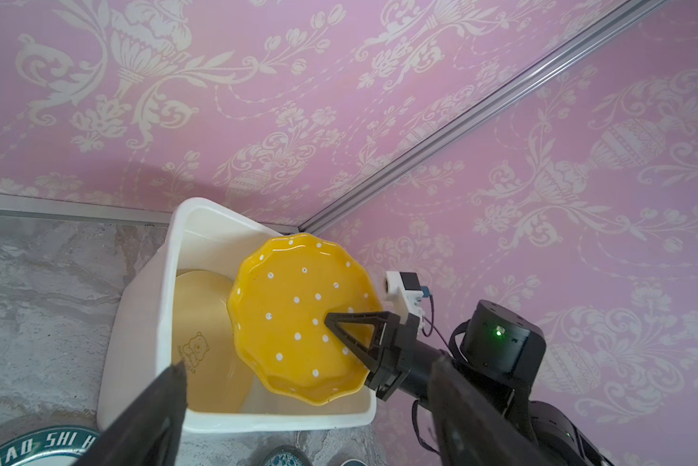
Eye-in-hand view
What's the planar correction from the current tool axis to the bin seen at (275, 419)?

3.3 centimetres left; 23.6 centimetres down

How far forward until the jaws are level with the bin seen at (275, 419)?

12.5 centimetres

